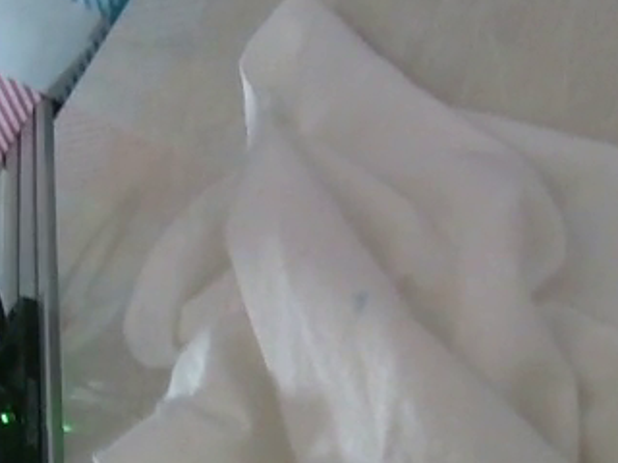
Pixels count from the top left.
am i right that point [105, 20] is further from camera than point [56, 462] -> Yes
Please estimate how far point [134, 267] lies from point [292, 386]. Tell me briefly. -> It's about 10.1 in.
Given point [292, 386] and point [491, 108], return the one closer to the camera. Tell me briefly. -> Point [292, 386] is the nearer one.
What is the depth value of point [230, 24]? Tell me briefly. -> Looks like 16.3 in.
